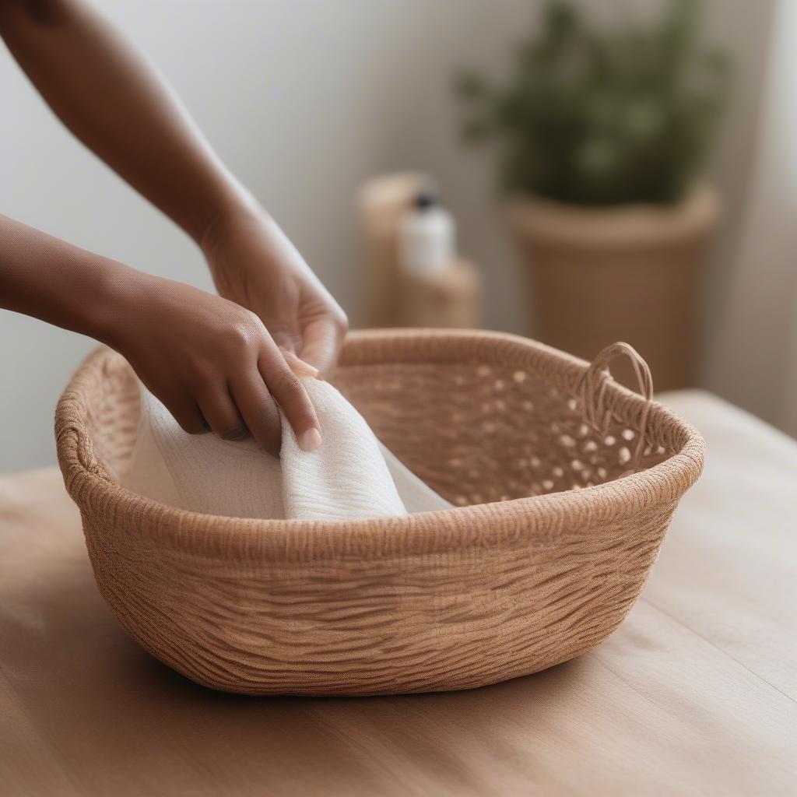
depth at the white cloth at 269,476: 100.0 centimetres.
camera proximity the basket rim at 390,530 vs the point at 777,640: The basket rim at 390,530.
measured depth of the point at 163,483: 103.7 centimetres.
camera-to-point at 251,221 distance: 117.8 centimetres.
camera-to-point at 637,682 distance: 99.3 centimetres.
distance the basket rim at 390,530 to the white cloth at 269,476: 13.4 centimetres.
